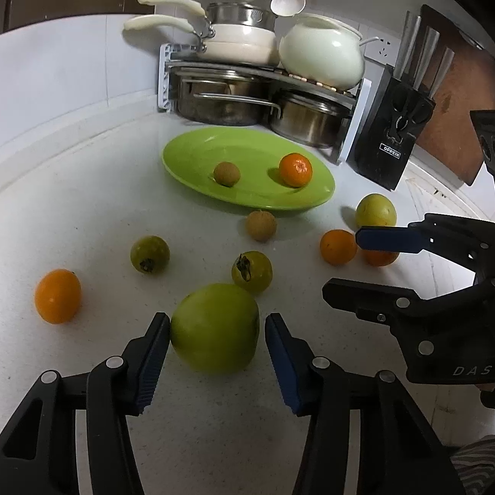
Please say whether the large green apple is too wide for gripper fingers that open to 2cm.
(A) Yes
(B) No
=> (A)
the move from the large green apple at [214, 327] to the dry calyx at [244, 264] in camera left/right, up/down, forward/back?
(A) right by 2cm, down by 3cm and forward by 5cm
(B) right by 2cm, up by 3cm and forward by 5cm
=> (B)
